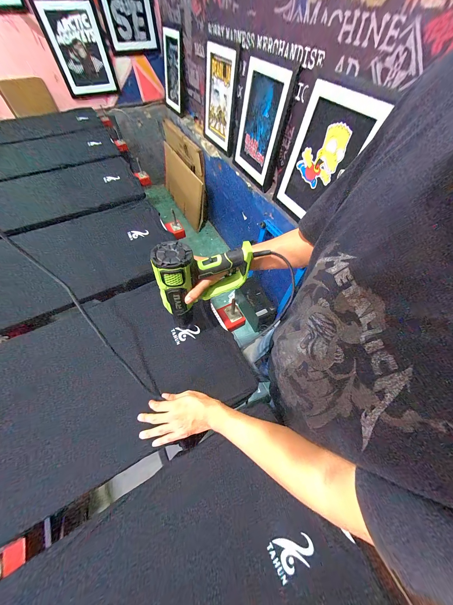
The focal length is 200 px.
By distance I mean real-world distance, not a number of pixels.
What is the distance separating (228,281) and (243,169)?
4.143 ft

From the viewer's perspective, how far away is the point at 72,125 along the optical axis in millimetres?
1582

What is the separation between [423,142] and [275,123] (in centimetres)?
73.2

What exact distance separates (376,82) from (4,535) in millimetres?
1474

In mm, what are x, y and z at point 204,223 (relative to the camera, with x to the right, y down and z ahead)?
(-243, -860, 2214)

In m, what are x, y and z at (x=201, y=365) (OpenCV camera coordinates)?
(-0.073, 0.185, 0.598)

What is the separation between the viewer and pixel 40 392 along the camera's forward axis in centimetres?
48.5

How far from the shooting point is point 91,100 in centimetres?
184.3

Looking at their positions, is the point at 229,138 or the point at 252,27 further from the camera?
the point at 229,138

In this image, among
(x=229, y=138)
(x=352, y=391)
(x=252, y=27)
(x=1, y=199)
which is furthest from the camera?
(x=229, y=138)

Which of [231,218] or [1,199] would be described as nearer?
[1,199]

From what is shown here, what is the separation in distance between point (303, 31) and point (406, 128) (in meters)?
0.60

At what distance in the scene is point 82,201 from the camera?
1.37m

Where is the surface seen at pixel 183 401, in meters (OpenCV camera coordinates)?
(-0.098, 0.227, 0.464)

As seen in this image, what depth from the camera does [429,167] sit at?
23.58 inches

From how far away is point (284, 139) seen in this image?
102.5 centimetres

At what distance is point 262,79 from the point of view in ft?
3.39

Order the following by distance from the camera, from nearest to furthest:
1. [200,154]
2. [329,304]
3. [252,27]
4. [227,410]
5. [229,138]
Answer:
[329,304], [227,410], [252,27], [229,138], [200,154]

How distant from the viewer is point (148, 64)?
1764 millimetres

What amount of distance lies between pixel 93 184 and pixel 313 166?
1300mm

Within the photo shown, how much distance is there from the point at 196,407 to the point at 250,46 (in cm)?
164.7

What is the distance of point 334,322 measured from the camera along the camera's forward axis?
9.89 inches

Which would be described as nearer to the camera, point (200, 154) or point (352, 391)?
point (352, 391)
